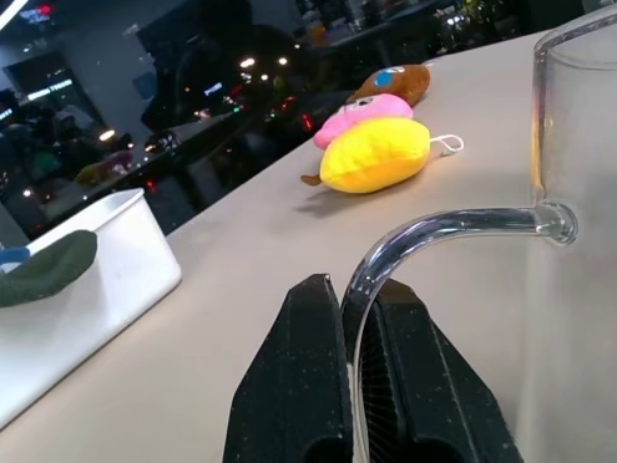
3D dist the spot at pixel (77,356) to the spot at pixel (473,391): 372 millimeters
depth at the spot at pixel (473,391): 66 millimeters
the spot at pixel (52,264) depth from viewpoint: 330 millimeters
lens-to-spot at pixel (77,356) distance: 370 millimeters
